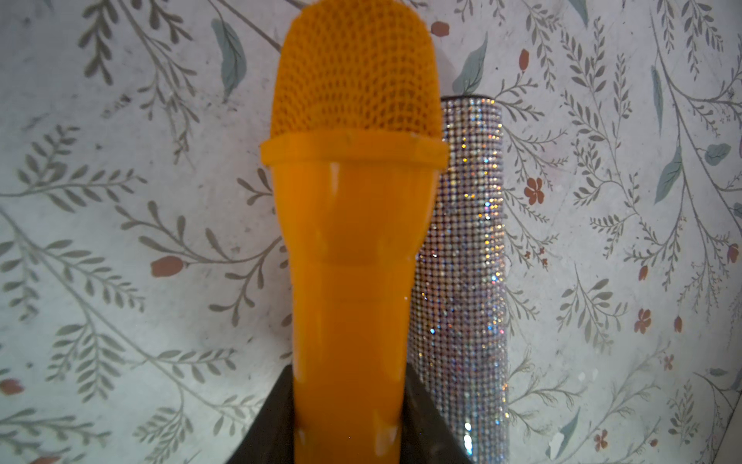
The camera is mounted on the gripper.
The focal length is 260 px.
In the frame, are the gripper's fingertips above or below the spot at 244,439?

above

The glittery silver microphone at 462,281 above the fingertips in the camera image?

yes

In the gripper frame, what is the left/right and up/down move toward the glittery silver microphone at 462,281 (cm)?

right by 4.0 centimeters, up by 2.9 centimeters

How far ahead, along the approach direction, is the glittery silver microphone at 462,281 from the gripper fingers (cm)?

approx. 1.4 centimeters

